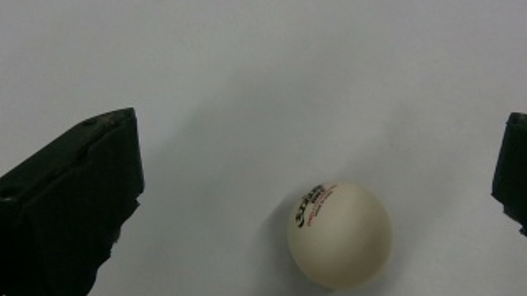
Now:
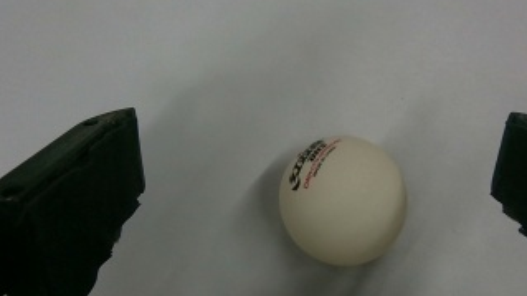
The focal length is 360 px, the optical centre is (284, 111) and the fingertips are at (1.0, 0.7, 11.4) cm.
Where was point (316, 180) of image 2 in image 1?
[317, 219]
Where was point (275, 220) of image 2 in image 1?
[284, 255]
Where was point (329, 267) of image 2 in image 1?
[331, 291]
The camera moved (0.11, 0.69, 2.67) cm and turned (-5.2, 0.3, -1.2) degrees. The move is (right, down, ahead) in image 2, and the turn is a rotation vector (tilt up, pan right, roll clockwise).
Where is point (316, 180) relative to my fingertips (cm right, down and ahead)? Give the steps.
Same point in image 1: (317, 219)
Lens distortion: small
Without the rotation = (317, 219) rotated by (5.2, -0.3, 1.2) degrees = (312, 185)
Parallax in y = 185 - 180 = 5 px, too small to triangulate
Depth ≈ 10.1 cm
Right of the camera = (x - centre x) * depth / focal length = (316 - 284) * 10.1 / 360 = 0.9 cm
Down from the camera = (y - centre y) * depth / focal length = (180 - 111) * 10.1 / 360 = 1.9 cm
Offset = (right, down, depth) - fingertips = (0.9, 1.9, 10.1) - (1.0, 0.7, 11.4) = (-0.1, 1.2, -1.3) cm
Would the fingertips close on that exact spot? yes
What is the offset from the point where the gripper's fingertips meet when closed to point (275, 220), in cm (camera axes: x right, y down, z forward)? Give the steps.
Same point in image 1: (284, 255)
Lens distortion: small
Without the rotation = (284, 255) rotated by (5.2, -0.3, 1.2) degrees = (280, 218)
Parallax in x = 280 - 275 = 5 px, too small to triangulate
Depth ≈ 13.2 cm
Right of the camera = (x - centre x) * depth / focal length = (275 - 284) * 13.2 / 360 = -0.3 cm
Down from the camera = (y - centre y) * depth / focal length = (220 - 111) * 13.2 / 360 = 4.0 cm
Offset = (right, down, depth) - fingertips = (-0.3, 4.0, 13.2) - (1.0, 0.7, 11.4) = (-1.3, 3.3, 1.8) cm
Would the fingertips close on that exact spot? no
